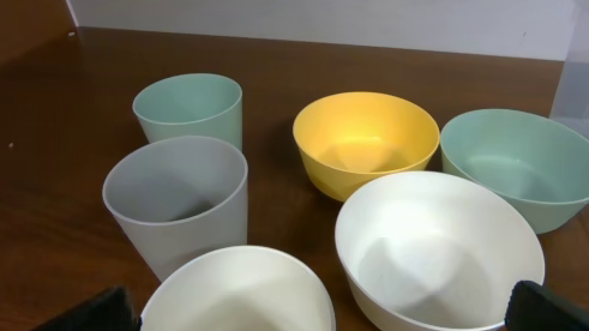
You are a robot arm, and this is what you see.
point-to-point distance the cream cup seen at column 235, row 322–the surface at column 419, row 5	49cm
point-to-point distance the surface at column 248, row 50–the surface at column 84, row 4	29cm
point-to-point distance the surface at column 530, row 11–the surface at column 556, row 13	3cm
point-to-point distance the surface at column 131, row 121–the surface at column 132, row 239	26cm
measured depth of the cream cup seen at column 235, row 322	20cm
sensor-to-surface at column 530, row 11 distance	49cm
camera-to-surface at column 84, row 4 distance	65cm
